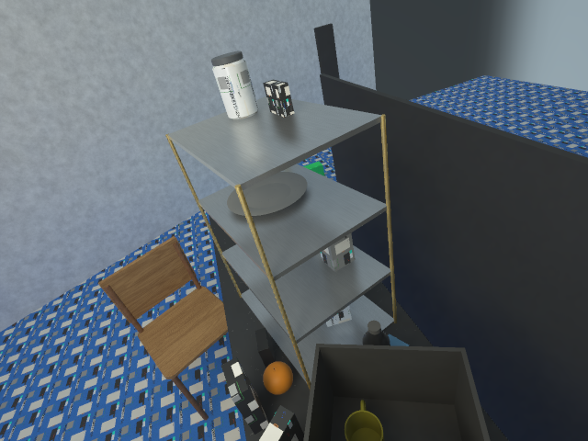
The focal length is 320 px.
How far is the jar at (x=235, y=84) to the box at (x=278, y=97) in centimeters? roughly 11.8 cm
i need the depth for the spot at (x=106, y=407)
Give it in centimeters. Around 195.9 cm.
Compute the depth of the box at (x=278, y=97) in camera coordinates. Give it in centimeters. It's roughly 71.6 cm from the lens.
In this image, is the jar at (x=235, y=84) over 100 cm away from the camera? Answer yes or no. no
